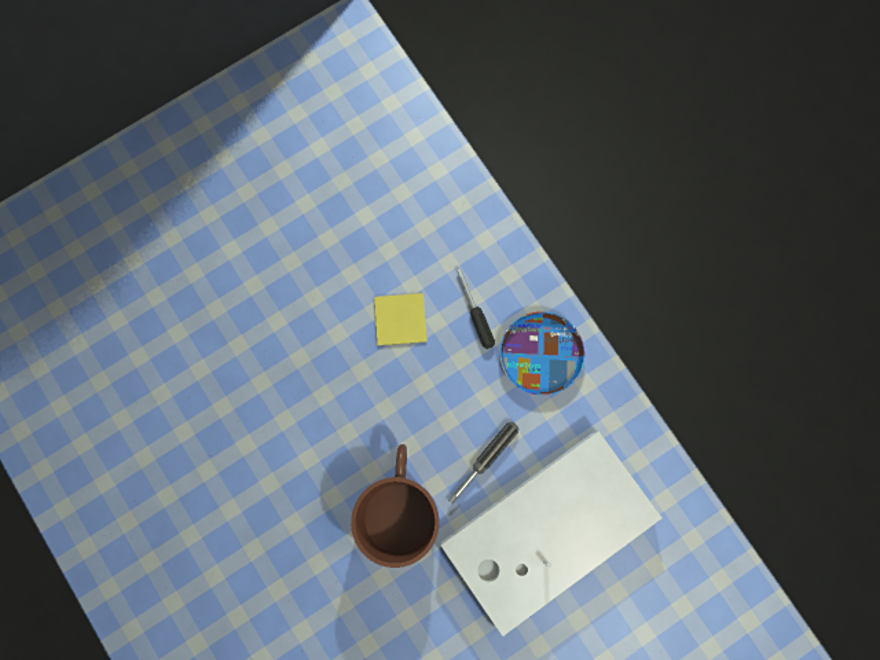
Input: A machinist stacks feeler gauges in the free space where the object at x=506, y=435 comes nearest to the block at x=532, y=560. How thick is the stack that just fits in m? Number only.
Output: 0.028
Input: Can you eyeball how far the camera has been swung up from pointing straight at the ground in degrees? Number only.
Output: 10
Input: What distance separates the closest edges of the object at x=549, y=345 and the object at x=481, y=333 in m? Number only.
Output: 0.007
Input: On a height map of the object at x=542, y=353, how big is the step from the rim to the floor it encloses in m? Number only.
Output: 0.013
